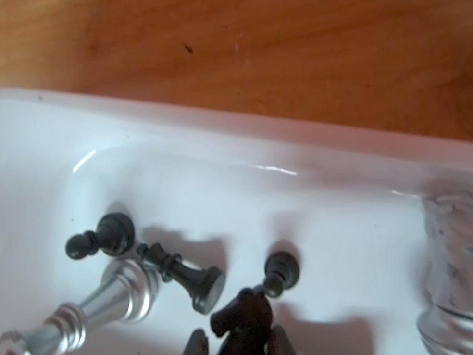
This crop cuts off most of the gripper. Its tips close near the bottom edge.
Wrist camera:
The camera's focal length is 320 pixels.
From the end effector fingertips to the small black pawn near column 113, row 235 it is 95 mm.
